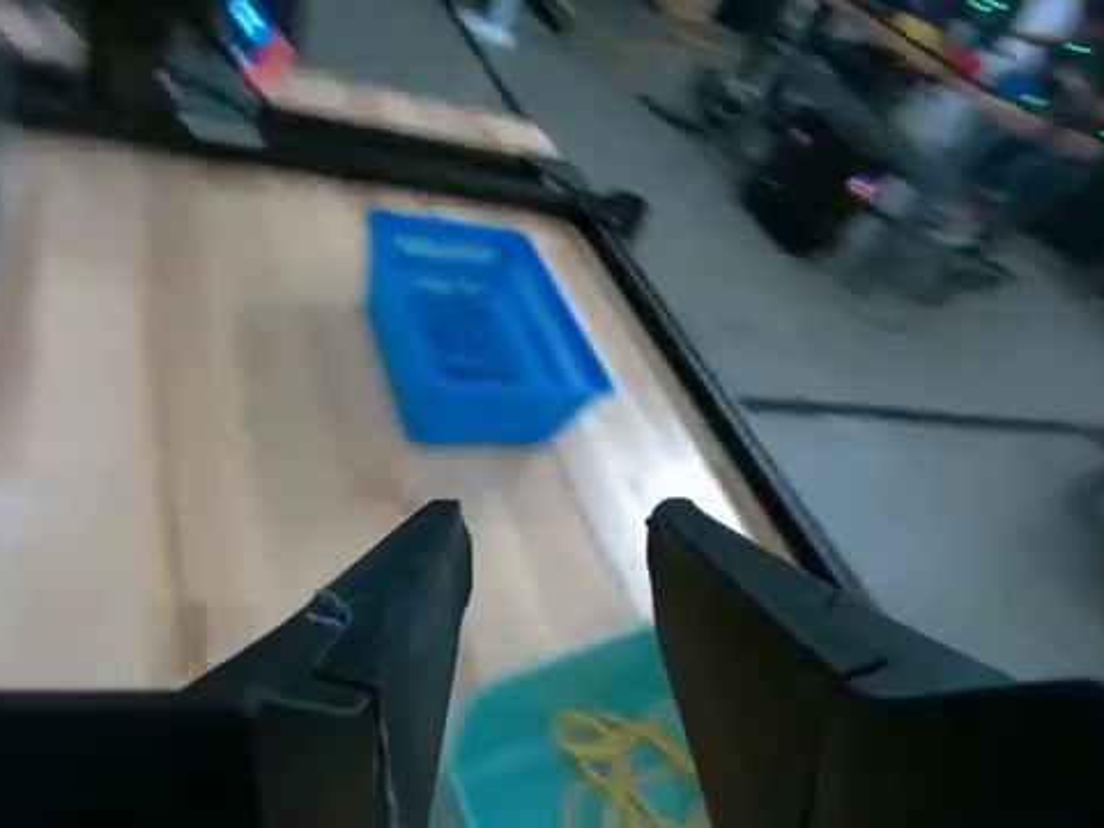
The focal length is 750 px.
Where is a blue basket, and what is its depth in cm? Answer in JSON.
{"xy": [514, 401], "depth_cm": 38.8}
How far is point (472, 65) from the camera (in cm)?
337.8
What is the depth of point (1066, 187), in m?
3.114
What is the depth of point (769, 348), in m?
2.498
